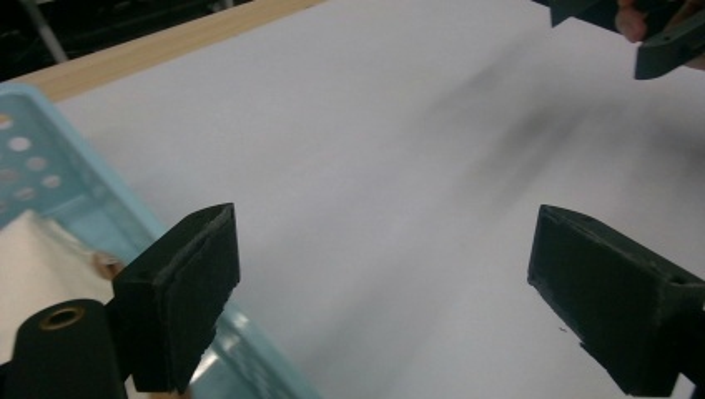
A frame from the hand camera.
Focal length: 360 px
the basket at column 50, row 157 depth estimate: 8.8 inches
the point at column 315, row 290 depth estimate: 8.9 inches
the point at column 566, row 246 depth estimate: 3.2 inches
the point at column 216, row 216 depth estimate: 3.3 inches
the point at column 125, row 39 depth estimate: 62.9 inches
